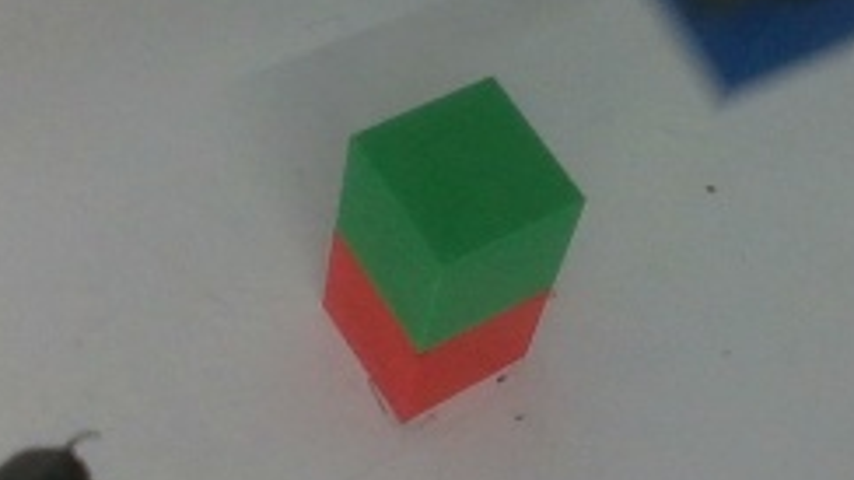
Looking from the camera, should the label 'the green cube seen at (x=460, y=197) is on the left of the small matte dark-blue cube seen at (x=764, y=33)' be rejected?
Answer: no
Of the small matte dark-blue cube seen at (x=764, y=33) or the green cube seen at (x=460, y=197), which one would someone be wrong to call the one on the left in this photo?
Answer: the small matte dark-blue cube
